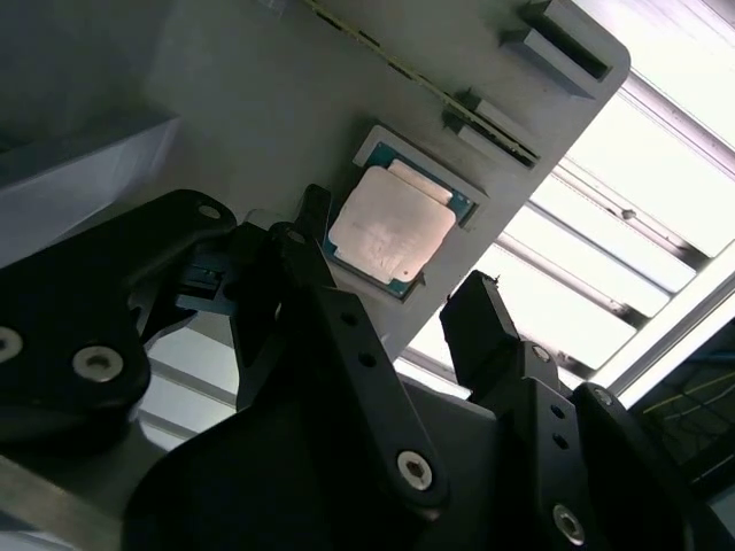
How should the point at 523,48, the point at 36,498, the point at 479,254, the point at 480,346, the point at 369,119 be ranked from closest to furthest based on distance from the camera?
the point at 36,498 < the point at 480,346 < the point at 523,48 < the point at 369,119 < the point at 479,254

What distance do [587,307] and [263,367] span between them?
19.1 centimetres

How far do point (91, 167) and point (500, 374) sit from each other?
0.425ft

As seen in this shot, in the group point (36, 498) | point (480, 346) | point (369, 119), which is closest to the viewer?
point (36, 498)

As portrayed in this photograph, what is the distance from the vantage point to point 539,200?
20.6cm

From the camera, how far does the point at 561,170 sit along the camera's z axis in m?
0.200

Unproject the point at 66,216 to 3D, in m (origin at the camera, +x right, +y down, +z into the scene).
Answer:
(-0.088, -0.017, 0.132)

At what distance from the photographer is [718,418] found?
1.364 meters

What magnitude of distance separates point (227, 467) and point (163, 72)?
167mm

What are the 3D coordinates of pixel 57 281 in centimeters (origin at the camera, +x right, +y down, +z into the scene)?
(-4.7, 0.1, 6.9)

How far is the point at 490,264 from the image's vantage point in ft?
0.722

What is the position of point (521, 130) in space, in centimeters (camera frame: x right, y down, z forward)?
(5.7, -5.2, 16.5)

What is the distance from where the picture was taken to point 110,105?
0.595 ft

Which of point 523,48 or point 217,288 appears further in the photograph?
point 523,48

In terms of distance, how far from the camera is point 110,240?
8.3 centimetres

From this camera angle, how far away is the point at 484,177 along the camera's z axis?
0.635ft

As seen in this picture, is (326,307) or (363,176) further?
(363,176)

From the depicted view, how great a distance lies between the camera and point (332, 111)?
18.3cm

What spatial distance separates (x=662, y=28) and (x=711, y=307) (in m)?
0.141

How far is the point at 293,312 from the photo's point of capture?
9.3 centimetres

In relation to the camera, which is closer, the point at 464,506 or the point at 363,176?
the point at 464,506

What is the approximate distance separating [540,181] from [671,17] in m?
0.076

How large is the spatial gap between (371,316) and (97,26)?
0.164m
